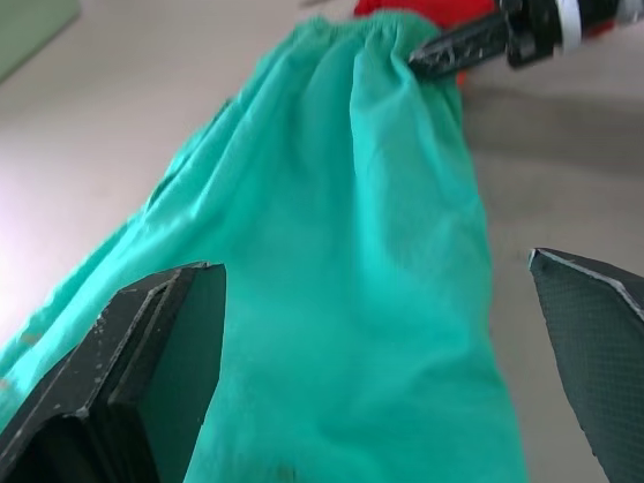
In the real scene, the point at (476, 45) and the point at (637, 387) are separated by 26.0 centimeters, point to point.
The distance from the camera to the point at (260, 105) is 25.4 centimeters.
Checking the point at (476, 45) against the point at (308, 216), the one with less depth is the point at (308, 216).
